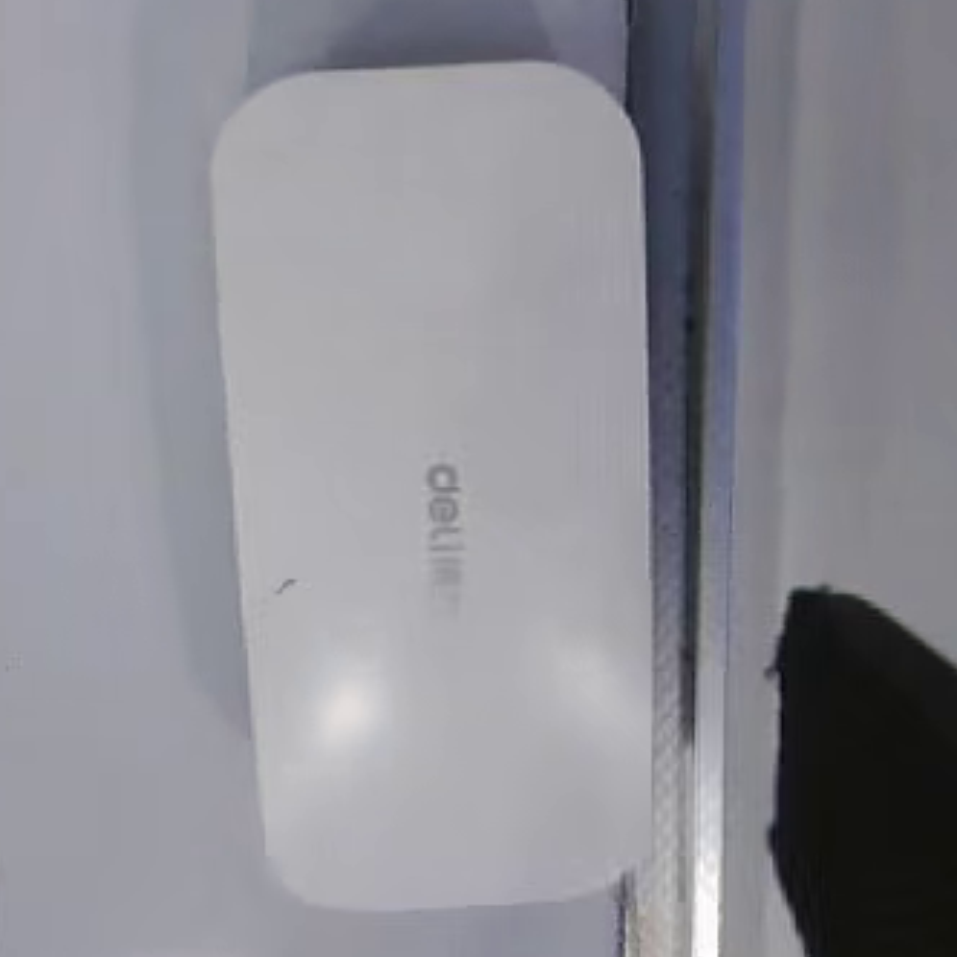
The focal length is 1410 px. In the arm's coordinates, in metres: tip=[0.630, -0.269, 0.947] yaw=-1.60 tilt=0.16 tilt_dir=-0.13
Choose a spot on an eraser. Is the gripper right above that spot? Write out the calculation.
Eraser: at (433, 485)
Where the gripper would land: (344, 385)
Gap right in the image: about 0.013 m
Gap up in the image: about -0.016 m
Image right, in the arm's axes = (cos(yaw), sin(yaw)) = (cos(-1.60), sin(-1.60)) = (-0.029, -1.000)
Image up, in the arm's axes = (-sin(yaw), cos(yaw)) = (1.000, -0.029)
Move = gap right * image right + gap up * image up = 0.013 * (-0.029, -1.000) + (-0.016) * (1.000, -0.029) = (-0.016, -0.013) m
Goal = tip + move = (0.630, -0.269) + (-0.016, -0.013) = (0.614, -0.282) m
Length of the move = sqrt((-0.016)^2 + (-0.013)^2) = 0.021 m
Lined up (within 0.02 m)? 0.021 >= 0.02, so no
